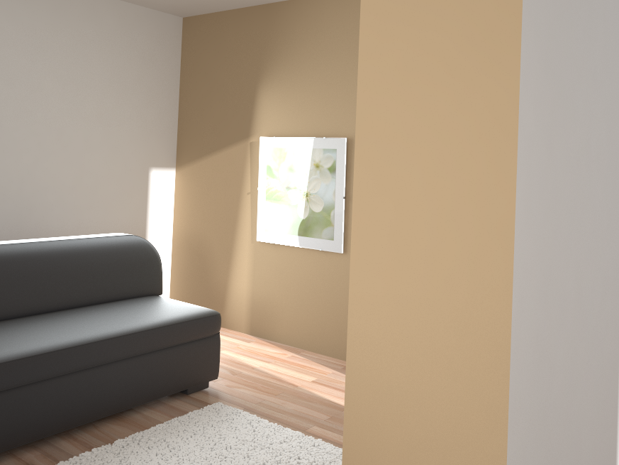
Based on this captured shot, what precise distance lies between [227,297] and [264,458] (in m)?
2.34

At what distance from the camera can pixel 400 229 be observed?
0.93 meters

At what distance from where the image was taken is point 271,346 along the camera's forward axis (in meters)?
4.80

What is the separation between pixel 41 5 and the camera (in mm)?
4313

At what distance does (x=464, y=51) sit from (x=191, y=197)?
4.72 metres

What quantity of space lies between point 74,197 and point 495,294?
14.5ft

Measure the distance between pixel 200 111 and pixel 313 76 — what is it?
123cm

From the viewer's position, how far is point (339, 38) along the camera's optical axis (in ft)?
14.4

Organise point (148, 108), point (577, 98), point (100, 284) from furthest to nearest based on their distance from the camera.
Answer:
point (148, 108), point (100, 284), point (577, 98)

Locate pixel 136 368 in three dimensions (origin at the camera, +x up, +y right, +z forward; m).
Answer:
(-0.70, -0.91, 3.37)

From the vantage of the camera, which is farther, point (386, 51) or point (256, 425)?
point (256, 425)

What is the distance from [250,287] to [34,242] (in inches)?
72.3

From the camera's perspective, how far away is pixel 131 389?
3.36m

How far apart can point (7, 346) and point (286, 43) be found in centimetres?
290

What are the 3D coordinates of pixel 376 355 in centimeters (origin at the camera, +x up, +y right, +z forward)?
(-18, 10, 97)

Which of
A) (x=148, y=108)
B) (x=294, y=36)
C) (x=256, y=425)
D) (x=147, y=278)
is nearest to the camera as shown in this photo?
(x=256, y=425)

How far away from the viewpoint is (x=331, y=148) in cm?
444

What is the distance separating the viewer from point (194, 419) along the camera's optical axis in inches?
131

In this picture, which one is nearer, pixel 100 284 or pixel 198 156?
pixel 100 284

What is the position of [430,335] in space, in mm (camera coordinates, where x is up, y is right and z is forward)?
(-143, 170, 909)

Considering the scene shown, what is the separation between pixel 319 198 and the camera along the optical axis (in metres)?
4.54

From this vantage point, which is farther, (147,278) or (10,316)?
(147,278)

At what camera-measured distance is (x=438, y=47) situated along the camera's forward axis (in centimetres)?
87
